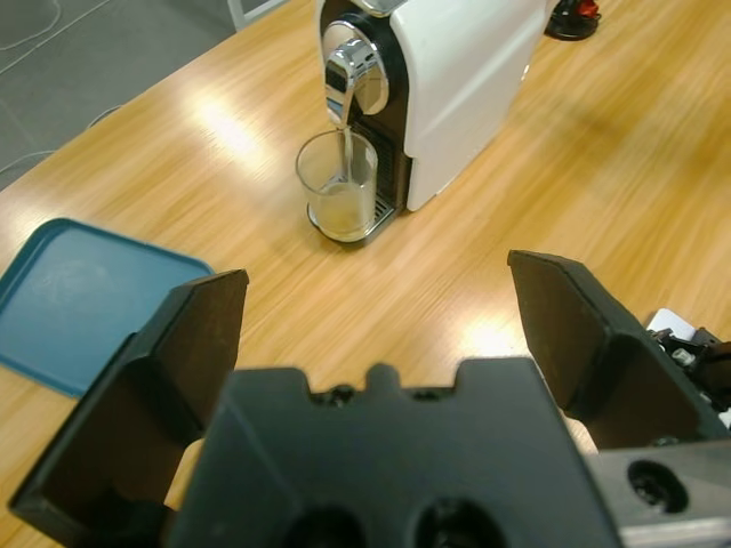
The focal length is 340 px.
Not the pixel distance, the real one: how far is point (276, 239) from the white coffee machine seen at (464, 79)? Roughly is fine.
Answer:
25 centimetres
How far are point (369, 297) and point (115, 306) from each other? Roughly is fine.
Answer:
27 centimetres
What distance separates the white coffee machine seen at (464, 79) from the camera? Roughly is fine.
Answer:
28 centimetres
